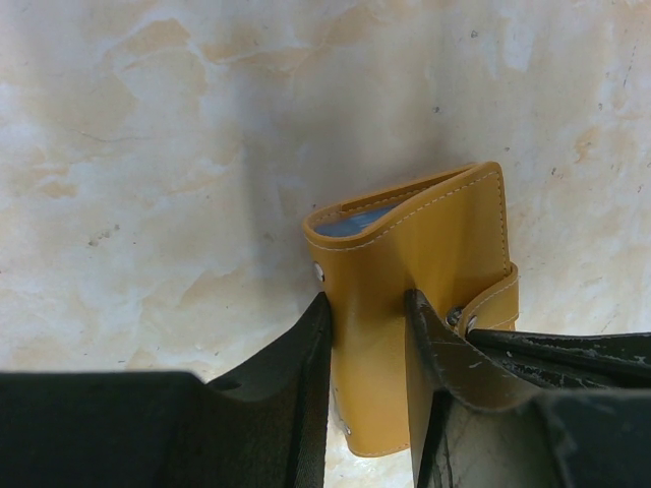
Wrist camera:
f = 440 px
In three-dimensional space, how far apart are the light blue card at column 355, row 221 and the surface at column 396, row 42?
a) 9.0cm
b) 14.7cm
c) 24.0cm
d) 5.5cm
-> d
The light blue card at column 355, row 221 — depth?
a) 7.0cm
b) 13.4cm
-> b
what is distance of the surface at column 93, row 243 to the camera
a) 5.0cm
b) 3.1cm
c) 7.8cm
d) 12.4cm
-> d
please estimate depth for the surface at column 455, row 178
a) 13.4cm
b) 21.2cm
c) 8.5cm
d) 5.4cm
-> a
How far is the surface at column 371, row 41 from me, looking through this camera?
a) 5.8cm
b) 12.7cm
-> b
Could you estimate how far the surface at column 394, row 246 is from the camera?
a) 21.1cm
b) 12.9cm
c) 7.8cm
d) 34.7cm
-> b
How far off is the surface at column 131, row 143 from whoever took this picture?
a) 11.8cm
b) 46.3cm
c) 29.3cm
d) 18.6cm
-> a
